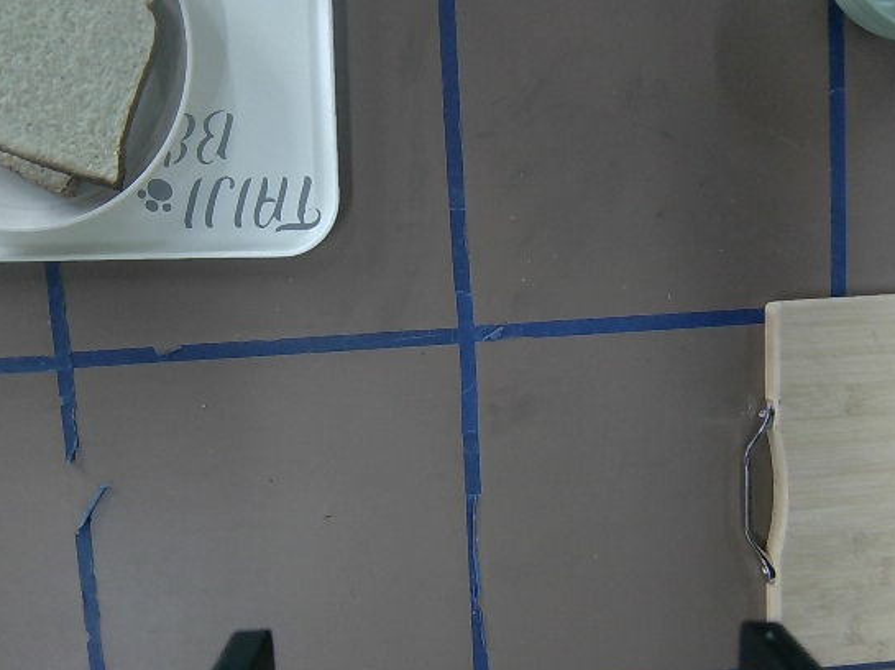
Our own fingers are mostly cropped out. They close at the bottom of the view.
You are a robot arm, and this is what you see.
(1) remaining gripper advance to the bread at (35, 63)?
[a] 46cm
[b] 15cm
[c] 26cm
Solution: [c] 26cm
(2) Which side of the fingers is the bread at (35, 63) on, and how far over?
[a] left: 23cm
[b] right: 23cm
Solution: [a] left: 23cm
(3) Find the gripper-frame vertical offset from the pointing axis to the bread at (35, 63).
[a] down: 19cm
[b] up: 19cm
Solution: [b] up: 19cm
